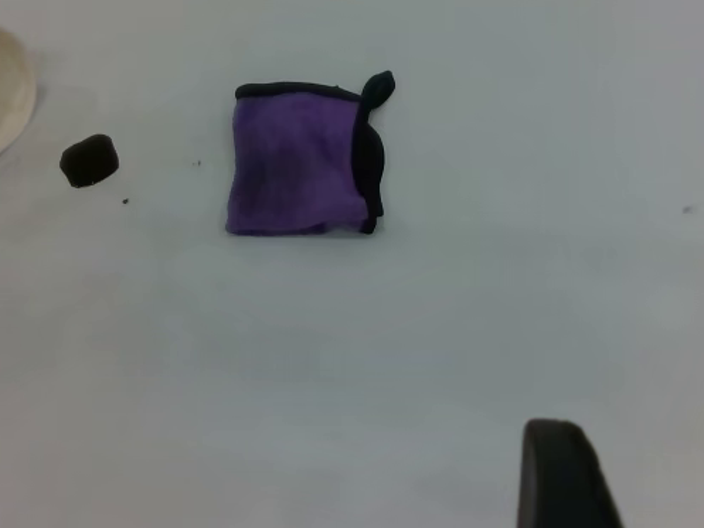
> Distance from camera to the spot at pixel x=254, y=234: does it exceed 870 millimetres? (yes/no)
no
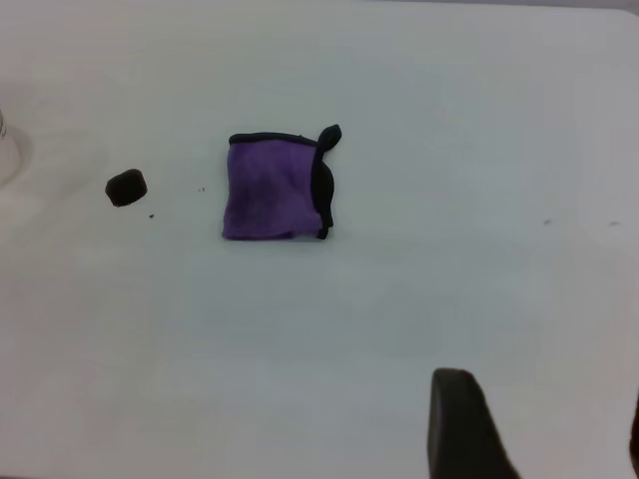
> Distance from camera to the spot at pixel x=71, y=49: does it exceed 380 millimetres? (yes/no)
yes
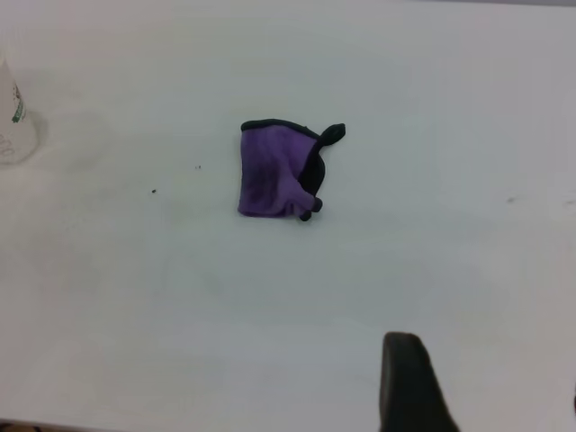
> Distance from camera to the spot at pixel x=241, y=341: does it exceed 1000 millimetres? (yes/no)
no
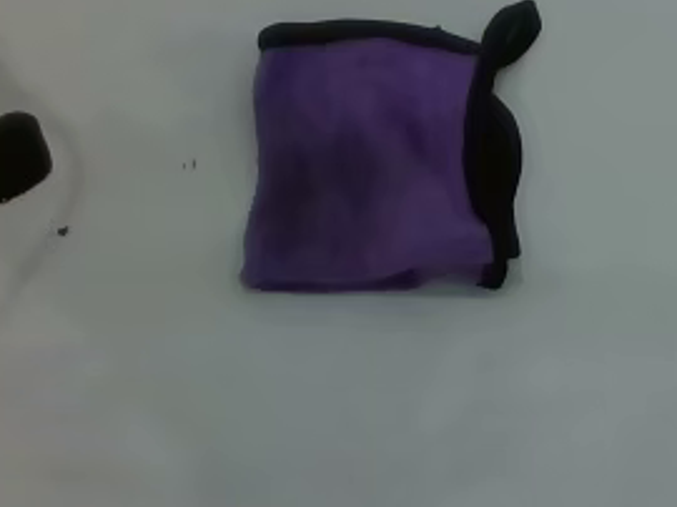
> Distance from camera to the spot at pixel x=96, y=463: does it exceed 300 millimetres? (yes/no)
yes
